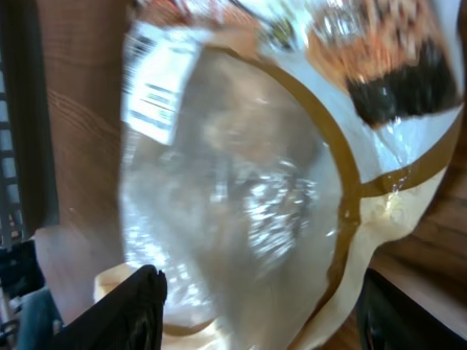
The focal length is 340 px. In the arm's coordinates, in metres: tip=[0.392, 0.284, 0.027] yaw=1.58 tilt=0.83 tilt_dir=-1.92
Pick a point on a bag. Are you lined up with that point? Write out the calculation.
Bag: pixel (293, 97)
Spot straight below the gripper: (329, 253)
Error right in the picture ~ -0.016 m
Error up in the picture ~ 0.051 m
Picture right, in the arm's axes = (cos(yaw), sin(yaw)) = (cos(1.58), sin(1.58)) = (-0.009, 1.000)
Picture up, in the arm's axes = (-sin(yaw), cos(yaw)) = (-1.000, -0.009)
Move = error right * picture right + error up * picture up = -0.016 * (-0.009, 1.000) + 0.051 * (-1.000, -0.009) = (-0.051, -0.016) m
New position = tip + move = (0.392, 0.284) + (-0.051, -0.016) = (0.341, 0.268) m
Length of the move = sqrt((-0.051)**2 + (-0.016)**2) = 0.053 m
Lined up (within 0.02 m)? 0.053 >= 0.02, so no
